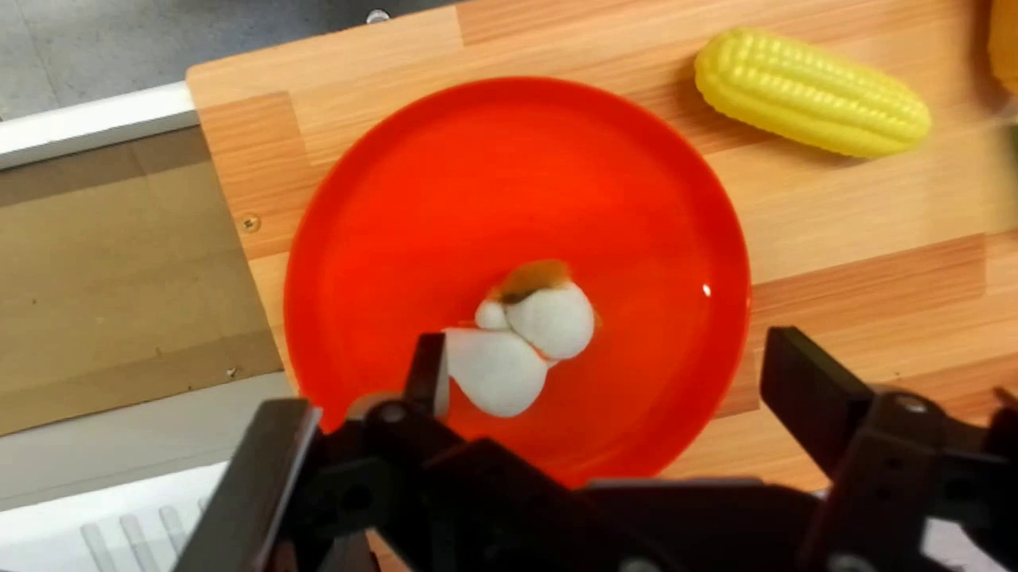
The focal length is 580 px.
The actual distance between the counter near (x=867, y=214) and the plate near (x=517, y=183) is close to 15.9cm.
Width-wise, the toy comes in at 4.0cm.
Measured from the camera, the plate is 25.2cm away.
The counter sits 26.4cm from the camera.
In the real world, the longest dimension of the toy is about 6.5cm.
